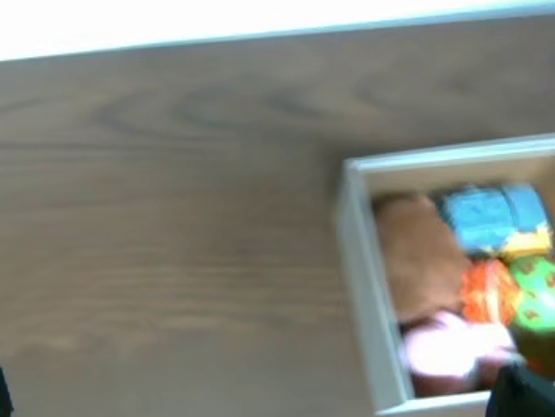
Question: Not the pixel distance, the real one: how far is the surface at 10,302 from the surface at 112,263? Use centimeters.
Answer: Straight line: 10.2 centimeters.

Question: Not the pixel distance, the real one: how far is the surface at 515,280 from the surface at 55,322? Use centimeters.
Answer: Straight line: 40.1 centimeters.

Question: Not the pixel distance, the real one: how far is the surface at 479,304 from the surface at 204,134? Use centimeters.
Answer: Straight line: 31.9 centimeters.

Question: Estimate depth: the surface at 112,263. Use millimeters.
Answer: The surface at 112,263 sits about 480 millimeters away.

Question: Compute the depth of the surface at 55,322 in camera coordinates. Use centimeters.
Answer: Approximately 45.3 centimeters.

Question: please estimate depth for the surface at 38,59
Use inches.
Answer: 23.3 inches.

